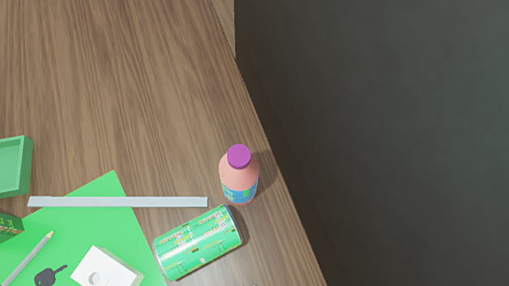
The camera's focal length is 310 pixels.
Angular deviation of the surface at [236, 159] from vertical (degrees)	90
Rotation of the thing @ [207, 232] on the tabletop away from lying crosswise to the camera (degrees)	28
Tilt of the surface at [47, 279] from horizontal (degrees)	0
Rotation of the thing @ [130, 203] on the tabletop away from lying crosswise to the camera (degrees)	1
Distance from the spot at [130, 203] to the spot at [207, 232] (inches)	6.2
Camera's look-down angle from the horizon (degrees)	67
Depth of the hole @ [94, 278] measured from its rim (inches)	0.6
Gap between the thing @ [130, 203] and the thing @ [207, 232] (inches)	0.8
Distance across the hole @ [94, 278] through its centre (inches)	0.7
